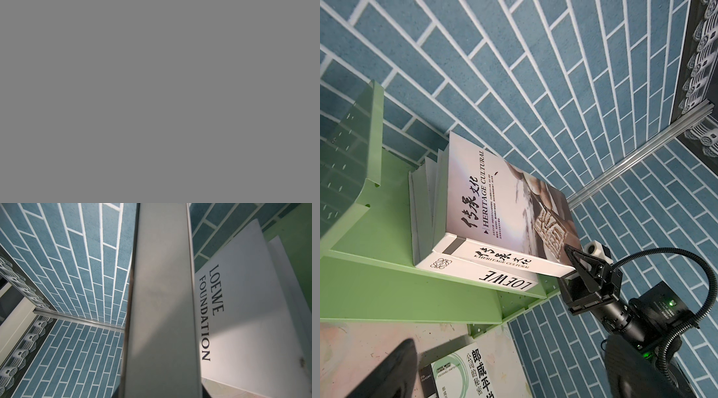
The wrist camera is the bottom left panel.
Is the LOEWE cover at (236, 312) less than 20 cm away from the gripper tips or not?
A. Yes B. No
A.
